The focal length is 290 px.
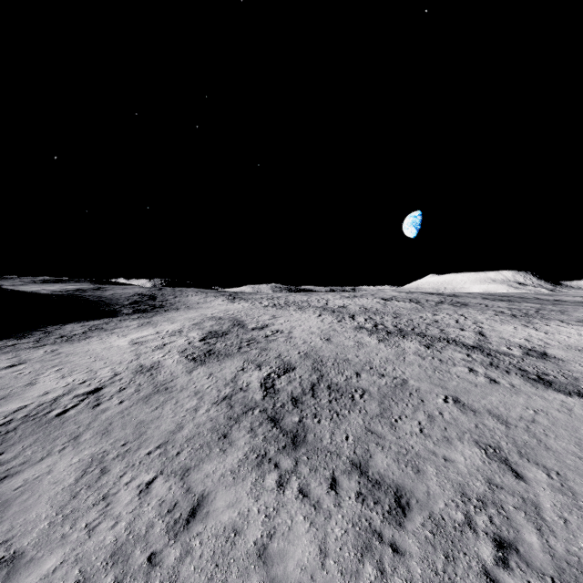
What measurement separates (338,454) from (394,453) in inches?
79.6

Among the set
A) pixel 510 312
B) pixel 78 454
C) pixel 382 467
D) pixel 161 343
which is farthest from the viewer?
pixel 510 312

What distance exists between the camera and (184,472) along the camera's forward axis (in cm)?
966

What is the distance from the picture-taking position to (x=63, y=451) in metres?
10.7

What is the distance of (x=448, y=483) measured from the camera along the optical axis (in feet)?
29.6

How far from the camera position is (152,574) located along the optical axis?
21.6 ft

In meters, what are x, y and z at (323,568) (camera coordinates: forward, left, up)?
(6.66, -0.74, -6.33)

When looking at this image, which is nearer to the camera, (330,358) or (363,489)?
(363,489)

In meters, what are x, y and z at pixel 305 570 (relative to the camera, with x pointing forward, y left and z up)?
(6.62, -0.32, -6.34)

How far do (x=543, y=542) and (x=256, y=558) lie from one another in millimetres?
6981

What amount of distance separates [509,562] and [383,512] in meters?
2.81

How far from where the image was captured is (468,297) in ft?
214

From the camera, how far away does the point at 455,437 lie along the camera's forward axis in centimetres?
1120

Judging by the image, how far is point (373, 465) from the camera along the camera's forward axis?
987 centimetres

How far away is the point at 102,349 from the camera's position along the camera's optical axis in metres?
24.7

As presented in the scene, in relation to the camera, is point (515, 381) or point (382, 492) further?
point (515, 381)

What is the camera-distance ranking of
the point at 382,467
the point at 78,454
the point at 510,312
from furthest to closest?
1. the point at 510,312
2. the point at 78,454
3. the point at 382,467

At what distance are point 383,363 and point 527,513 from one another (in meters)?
11.4

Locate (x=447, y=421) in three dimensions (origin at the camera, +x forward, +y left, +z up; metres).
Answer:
(12.32, -6.60, -5.49)

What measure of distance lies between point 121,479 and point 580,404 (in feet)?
62.3

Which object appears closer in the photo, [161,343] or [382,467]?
[382,467]

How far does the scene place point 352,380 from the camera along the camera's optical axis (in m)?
16.7

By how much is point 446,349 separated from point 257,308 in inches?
1338
